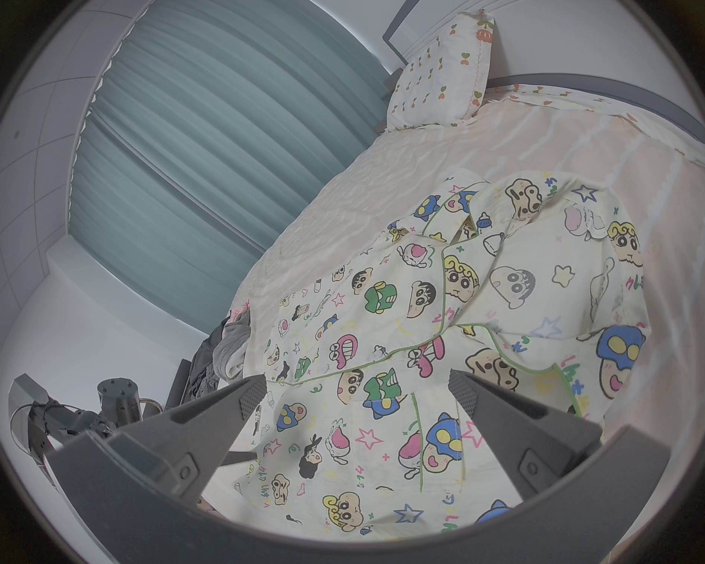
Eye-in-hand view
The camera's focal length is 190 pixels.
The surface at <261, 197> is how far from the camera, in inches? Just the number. 53.4
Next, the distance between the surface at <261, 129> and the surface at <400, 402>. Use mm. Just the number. 1614
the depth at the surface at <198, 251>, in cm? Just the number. 151.3
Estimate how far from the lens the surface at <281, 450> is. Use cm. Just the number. 21.7
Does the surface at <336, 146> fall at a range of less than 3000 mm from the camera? yes
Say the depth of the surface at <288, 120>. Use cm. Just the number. 105.1
